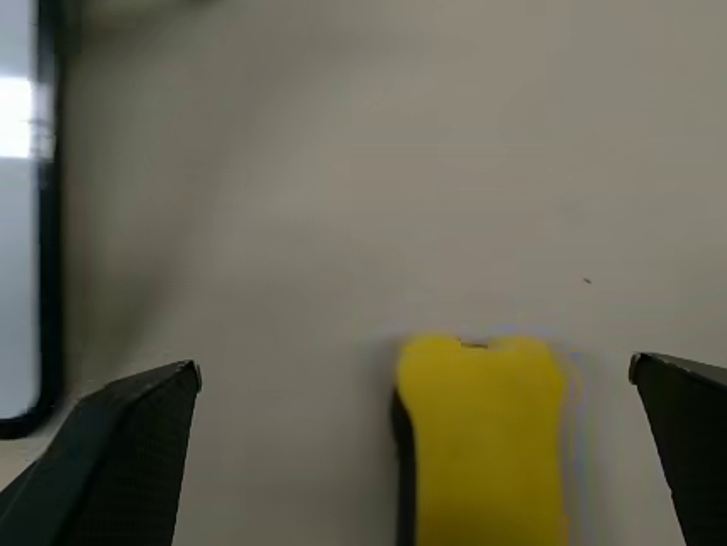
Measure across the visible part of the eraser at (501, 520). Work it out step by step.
Real size ≈ 3.6 cm
Edge pixels: (397, 519), (568, 522)
Apparent size = sqrt((568 - 397)^2 + (522 - 519)^2) = 171 px
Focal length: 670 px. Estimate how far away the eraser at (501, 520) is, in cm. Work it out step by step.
Distance = focal length * real size / apparent size = 670 * 3.6 / 171 = 14.1 cm
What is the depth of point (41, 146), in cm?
13.3
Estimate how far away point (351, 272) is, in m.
0.161
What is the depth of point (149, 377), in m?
0.090
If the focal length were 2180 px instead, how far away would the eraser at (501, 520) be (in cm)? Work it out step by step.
Distance = focal length * real size / apparent size = 2180 * 3.6 / 171 = 45.9 cm
